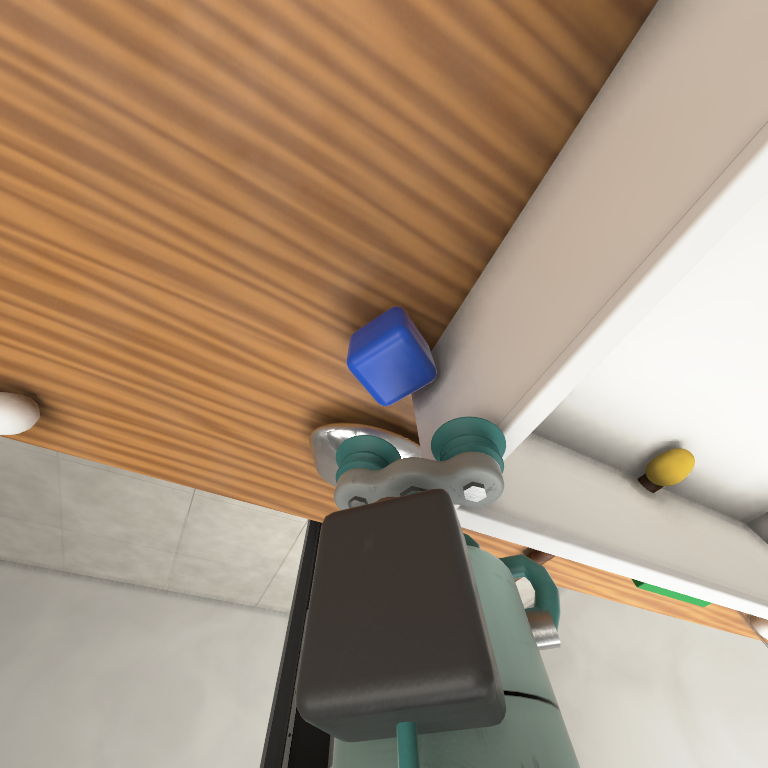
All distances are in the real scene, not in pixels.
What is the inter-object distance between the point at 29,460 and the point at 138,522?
0.520 metres

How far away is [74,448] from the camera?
30.8cm

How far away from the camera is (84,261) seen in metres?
0.217

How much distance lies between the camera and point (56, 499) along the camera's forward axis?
148.0cm

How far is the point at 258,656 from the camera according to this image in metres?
1.914

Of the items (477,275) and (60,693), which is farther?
(60,693)

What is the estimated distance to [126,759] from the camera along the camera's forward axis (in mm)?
1435

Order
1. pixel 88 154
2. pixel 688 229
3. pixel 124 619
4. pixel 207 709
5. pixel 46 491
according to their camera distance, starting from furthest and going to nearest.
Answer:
pixel 124 619
pixel 207 709
pixel 46 491
pixel 88 154
pixel 688 229

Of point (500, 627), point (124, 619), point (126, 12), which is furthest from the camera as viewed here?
point (124, 619)

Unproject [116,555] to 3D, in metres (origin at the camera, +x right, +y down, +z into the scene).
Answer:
(-1.468, 0.941, 1.739)

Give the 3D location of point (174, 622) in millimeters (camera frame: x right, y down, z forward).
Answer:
(-1229, 1399, 1860)

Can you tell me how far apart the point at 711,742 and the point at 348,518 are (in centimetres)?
227.0

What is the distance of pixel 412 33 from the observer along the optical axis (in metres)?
0.162

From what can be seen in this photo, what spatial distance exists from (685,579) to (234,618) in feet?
8.252

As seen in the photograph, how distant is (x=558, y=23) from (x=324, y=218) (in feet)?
0.510

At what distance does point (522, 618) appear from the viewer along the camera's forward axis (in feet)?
0.257

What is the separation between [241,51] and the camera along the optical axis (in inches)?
6.48

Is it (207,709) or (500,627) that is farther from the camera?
(207,709)

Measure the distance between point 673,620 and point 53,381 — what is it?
2.350m

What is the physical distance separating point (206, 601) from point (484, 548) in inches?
91.61

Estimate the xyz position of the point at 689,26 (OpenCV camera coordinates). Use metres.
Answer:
(0.126, -0.148, 0.131)

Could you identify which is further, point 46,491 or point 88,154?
point 46,491

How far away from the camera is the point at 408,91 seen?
0.174m
